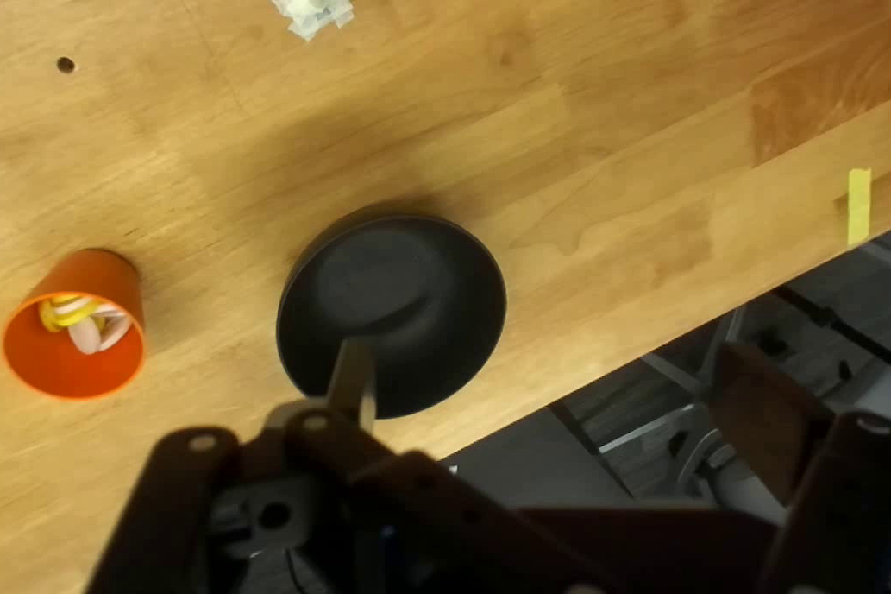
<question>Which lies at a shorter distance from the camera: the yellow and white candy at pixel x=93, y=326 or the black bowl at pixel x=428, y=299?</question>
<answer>The yellow and white candy</answer>
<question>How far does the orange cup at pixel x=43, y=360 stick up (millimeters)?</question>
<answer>77 millimeters</answer>
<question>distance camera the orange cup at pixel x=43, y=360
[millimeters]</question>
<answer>399 millimeters</answer>
